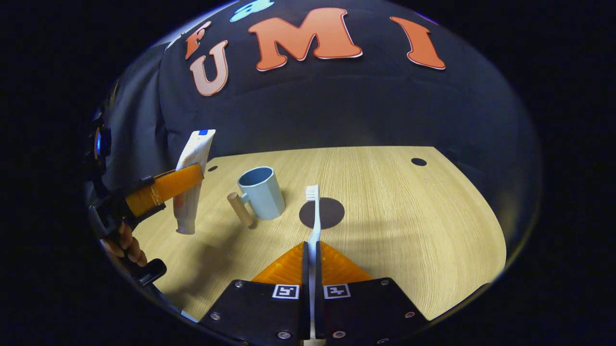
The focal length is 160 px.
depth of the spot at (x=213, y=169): 59.4cm
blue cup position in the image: (x=262, y=192)
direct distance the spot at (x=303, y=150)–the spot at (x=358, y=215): 37.6cm
